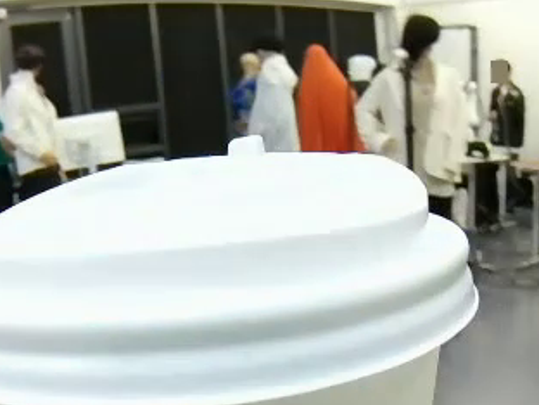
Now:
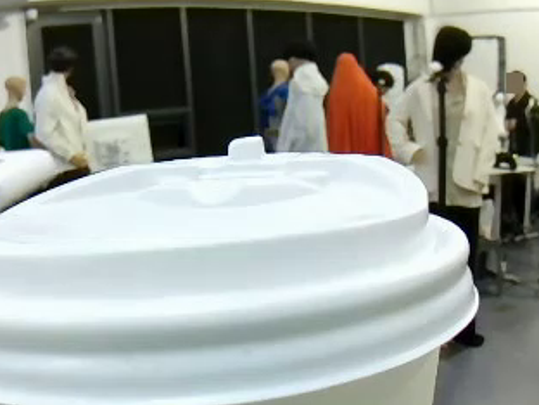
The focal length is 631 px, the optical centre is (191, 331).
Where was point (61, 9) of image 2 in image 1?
[30, 7]
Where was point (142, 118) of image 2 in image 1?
[113, 115]
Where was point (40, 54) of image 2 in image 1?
[9, 53]
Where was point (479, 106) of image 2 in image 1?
[449, 95]
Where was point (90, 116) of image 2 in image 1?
[60, 114]
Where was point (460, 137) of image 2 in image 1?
[430, 126]
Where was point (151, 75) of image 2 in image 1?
[121, 71]
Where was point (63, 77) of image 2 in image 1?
[31, 75]
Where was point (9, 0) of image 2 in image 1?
out of view
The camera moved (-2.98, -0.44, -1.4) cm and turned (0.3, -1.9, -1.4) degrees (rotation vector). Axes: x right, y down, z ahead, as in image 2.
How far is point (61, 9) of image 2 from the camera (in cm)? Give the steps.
Same point in image 1: (30, 7)
Lens distortion: too large to triangulate
Estimated depth ≈ 553.3 cm
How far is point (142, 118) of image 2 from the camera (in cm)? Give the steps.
Same point in image 1: (113, 115)
Lens distortion: too large to triangulate
Estimated depth ≈ 471.4 cm
